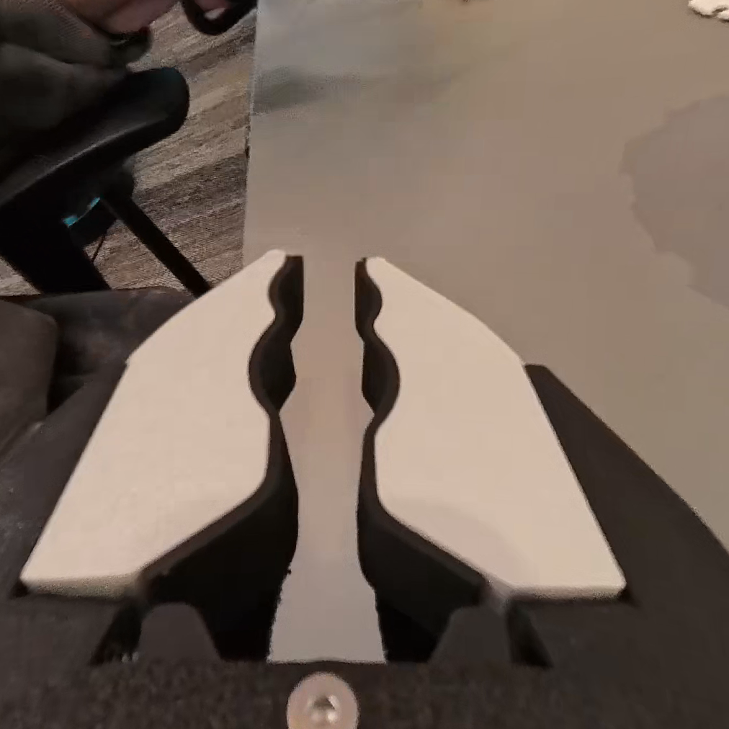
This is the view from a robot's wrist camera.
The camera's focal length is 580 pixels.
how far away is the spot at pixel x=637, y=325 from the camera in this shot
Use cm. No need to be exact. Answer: 19 centimetres
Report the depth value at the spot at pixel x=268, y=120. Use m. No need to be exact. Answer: 0.32 metres
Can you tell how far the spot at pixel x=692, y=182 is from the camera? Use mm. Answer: 206 millimetres
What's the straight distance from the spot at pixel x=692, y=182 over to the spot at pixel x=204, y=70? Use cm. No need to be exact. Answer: 208 centimetres
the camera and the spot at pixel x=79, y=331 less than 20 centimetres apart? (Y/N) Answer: N
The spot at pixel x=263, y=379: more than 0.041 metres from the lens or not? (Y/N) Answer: Y
